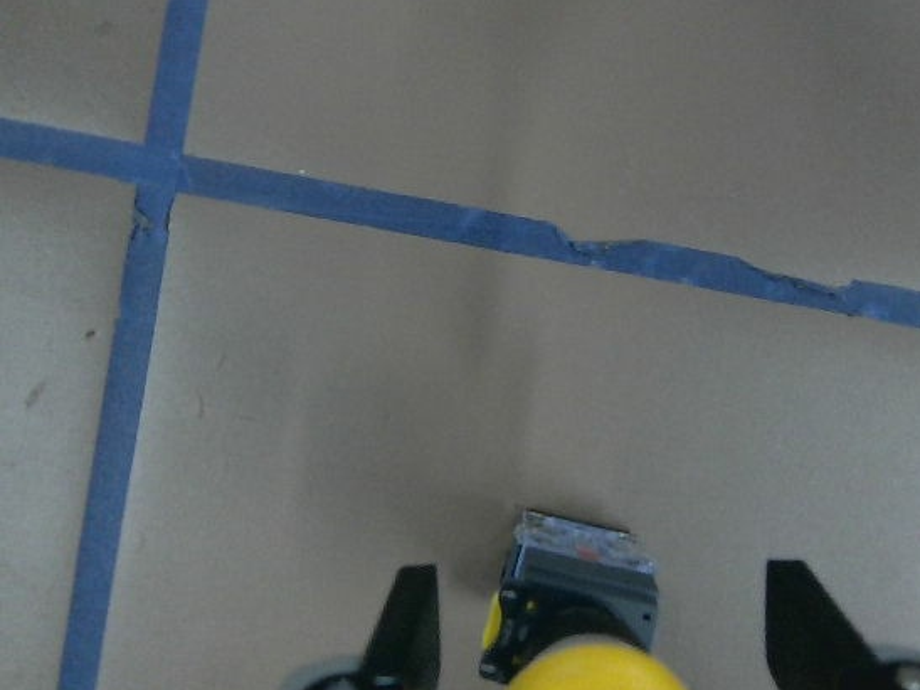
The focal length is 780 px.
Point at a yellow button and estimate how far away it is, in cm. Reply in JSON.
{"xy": [589, 680], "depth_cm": 14.0}
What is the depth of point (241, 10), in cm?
19.9
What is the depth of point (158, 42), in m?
0.199
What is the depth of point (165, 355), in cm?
20.3
